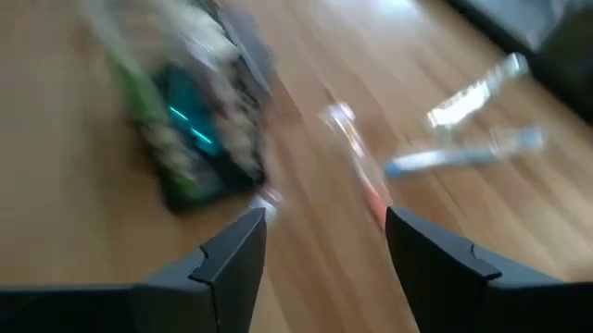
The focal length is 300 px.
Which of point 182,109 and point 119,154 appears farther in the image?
point 119,154

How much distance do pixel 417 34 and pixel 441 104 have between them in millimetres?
129

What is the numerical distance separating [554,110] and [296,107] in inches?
12.40

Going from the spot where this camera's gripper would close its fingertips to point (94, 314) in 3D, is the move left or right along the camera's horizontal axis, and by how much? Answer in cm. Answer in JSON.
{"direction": "left", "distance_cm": 3.4}

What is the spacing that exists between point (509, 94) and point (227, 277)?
41.5cm

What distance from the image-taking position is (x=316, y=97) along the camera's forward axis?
311mm

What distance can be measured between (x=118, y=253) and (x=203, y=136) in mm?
100

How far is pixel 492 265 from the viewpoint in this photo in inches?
2.50

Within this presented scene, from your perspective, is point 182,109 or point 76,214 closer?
point 182,109

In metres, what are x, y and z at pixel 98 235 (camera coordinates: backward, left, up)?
(-0.208, 0.144, -0.049)

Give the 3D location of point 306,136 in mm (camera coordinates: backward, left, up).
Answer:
(-282, -3, 28)

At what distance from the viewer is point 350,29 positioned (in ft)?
1.270

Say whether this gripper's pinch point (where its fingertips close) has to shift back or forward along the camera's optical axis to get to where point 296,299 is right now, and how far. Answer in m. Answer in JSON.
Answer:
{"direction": "forward", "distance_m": 0.096}

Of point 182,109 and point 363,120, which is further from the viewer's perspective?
point 363,120

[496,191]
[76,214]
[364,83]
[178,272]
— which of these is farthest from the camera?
[364,83]

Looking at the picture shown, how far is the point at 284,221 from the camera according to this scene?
23.4 centimetres

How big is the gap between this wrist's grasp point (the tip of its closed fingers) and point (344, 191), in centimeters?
14.9

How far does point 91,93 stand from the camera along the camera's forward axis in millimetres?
273

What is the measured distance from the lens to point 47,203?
21.5 centimetres

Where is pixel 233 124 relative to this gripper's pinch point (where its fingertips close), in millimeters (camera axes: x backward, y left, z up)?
(-83, 55, 45)

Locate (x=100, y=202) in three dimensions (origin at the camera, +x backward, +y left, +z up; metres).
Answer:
(-0.221, 0.151, -0.027)

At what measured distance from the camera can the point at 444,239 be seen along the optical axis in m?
0.077

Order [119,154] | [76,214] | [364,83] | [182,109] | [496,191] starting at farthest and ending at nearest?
[364,83] → [496,191] → [119,154] → [76,214] → [182,109]

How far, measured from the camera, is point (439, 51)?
15.30 inches

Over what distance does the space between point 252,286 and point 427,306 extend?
0.047 meters

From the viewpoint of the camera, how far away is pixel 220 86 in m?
0.178

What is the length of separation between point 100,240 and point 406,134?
277 mm
